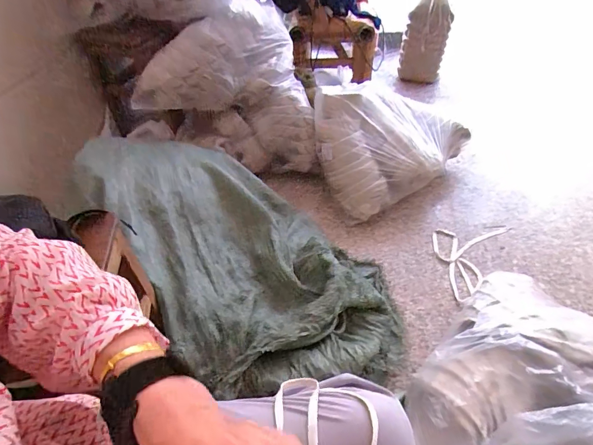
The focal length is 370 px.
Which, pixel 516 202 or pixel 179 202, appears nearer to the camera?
pixel 179 202

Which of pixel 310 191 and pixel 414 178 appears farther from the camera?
pixel 310 191

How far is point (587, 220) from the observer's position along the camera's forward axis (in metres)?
1.057

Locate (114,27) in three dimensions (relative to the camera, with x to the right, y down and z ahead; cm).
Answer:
(-48.4, -52.1, 98.3)

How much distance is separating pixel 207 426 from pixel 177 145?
83.3cm

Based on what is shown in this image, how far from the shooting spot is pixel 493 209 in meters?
1.125

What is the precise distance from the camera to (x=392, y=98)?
1222mm

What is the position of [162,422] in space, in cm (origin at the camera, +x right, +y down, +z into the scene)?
(-8.4, 12.6, 23.2)

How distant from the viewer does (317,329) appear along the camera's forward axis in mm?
778

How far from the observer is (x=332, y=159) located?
110.9 centimetres

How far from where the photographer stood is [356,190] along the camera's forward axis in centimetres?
105.7

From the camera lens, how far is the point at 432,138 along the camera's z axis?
1.085 meters

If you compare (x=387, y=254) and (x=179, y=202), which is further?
(x=387, y=254)

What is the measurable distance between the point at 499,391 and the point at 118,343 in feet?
2.073

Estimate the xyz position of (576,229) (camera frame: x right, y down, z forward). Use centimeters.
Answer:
(79.1, 2.1, 104.1)

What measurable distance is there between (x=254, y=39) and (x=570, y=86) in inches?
55.96

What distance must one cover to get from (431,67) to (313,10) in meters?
0.602

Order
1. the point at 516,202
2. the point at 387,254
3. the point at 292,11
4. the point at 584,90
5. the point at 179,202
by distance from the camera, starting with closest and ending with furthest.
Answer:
the point at 179,202 < the point at 387,254 < the point at 516,202 < the point at 292,11 < the point at 584,90

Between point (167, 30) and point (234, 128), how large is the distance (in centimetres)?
31.3

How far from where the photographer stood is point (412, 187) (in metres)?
1.087

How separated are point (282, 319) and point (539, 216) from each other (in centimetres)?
84.5

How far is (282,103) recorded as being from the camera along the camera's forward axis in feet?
3.687

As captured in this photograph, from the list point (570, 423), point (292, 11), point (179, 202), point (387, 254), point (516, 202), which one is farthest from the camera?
point (292, 11)
